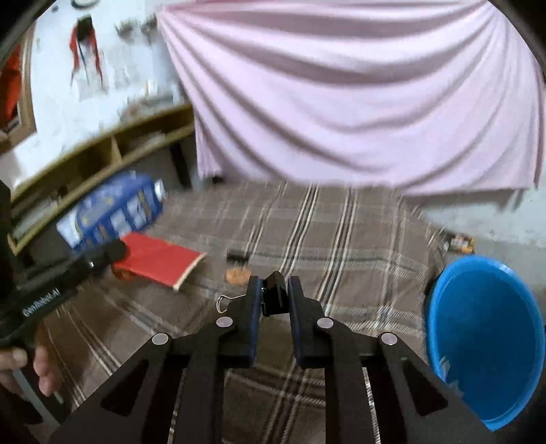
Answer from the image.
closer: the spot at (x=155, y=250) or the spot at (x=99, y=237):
The spot at (x=155, y=250).
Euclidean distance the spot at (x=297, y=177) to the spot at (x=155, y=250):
0.795 m.
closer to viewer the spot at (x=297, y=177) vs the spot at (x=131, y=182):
The spot at (x=131, y=182).
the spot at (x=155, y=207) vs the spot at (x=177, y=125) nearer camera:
The spot at (x=155, y=207).
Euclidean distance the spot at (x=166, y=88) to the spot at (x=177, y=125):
0.237 m.
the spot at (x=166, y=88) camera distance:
0.835 m.
